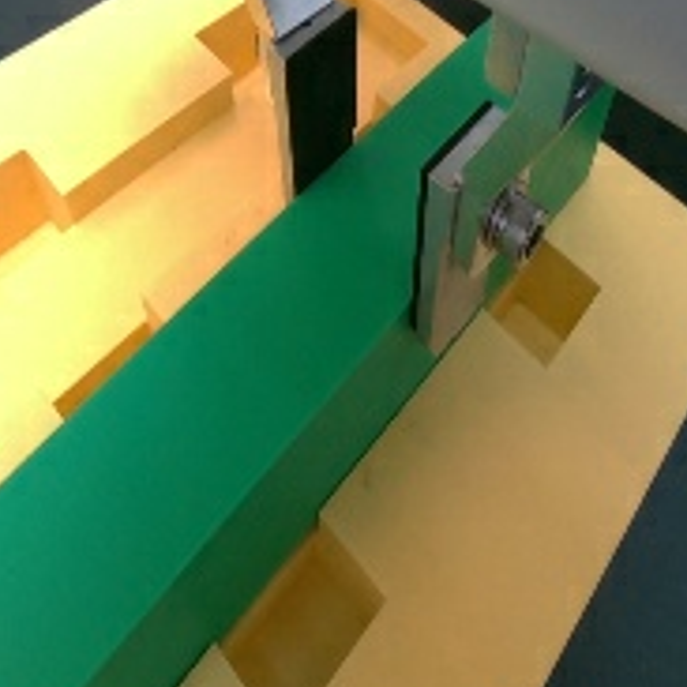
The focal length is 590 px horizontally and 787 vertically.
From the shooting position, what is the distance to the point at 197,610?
0.374ft

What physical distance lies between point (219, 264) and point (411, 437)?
0.225 ft

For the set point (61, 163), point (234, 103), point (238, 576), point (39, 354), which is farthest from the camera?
point (234, 103)

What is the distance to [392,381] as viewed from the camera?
0.143m

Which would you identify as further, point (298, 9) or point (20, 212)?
point (20, 212)

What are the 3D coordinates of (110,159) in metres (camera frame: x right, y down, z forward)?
(-0.076, -0.045, 0.192)

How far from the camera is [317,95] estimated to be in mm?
137

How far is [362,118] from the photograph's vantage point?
0.224 meters

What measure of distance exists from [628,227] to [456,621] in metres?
0.120

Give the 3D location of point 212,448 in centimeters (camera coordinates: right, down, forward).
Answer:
(-2.5, 1.5, 11.2)

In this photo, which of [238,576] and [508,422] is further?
[508,422]

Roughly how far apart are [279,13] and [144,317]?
0.272ft

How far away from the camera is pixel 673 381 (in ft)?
0.548

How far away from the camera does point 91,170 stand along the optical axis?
0.189 m

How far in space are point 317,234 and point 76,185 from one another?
0.094 metres

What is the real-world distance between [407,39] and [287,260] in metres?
0.135

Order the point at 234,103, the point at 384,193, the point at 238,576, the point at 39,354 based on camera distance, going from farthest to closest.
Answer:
the point at 234,103 > the point at 39,354 > the point at 384,193 > the point at 238,576

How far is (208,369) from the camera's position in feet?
0.392

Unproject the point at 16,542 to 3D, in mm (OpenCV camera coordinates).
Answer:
(-57, 26, 101)

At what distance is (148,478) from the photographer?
0.108m

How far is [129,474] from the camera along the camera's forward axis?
10.8 centimetres

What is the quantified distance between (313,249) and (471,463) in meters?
0.059

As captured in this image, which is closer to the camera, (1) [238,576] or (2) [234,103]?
(1) [238,576]
